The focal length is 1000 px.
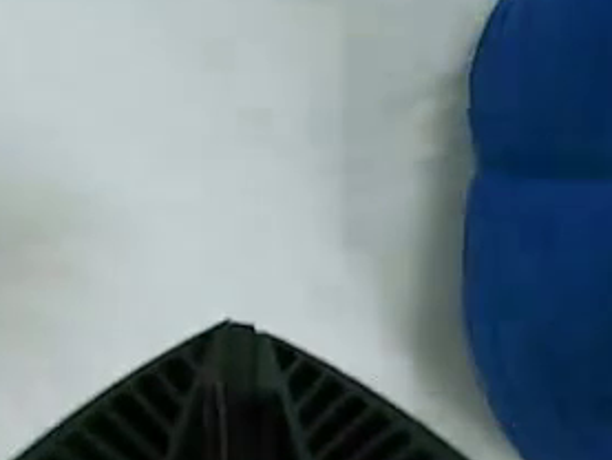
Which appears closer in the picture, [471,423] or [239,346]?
[239,346]

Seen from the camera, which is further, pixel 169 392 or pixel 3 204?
pixel 3 204

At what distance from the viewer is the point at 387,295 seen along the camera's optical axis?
0.189 metres

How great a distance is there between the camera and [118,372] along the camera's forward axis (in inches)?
7.79

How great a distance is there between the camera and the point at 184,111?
0.189 m

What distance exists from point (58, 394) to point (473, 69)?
0.103 meters

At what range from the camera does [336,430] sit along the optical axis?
4.51 inches

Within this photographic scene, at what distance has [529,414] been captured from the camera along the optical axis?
18.1 cm

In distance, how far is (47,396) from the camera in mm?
200

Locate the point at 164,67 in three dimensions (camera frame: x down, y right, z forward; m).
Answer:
(-0.031, -0.027, 0.188)

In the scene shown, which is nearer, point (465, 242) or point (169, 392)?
point (169, 392)

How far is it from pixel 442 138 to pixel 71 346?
83mm

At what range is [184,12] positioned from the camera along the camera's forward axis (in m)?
0.186

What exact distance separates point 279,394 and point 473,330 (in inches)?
2.99

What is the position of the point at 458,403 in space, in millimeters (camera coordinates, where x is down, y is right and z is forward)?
(33, 29, 191)

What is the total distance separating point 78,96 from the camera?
19.0cm

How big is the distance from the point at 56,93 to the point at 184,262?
0.040 m

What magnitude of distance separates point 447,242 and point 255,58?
0.050 metres

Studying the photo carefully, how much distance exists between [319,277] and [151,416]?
0.081 meters

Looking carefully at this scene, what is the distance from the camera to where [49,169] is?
193mm

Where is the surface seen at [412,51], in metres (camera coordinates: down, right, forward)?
(-0.033, 0.019, 0.182)
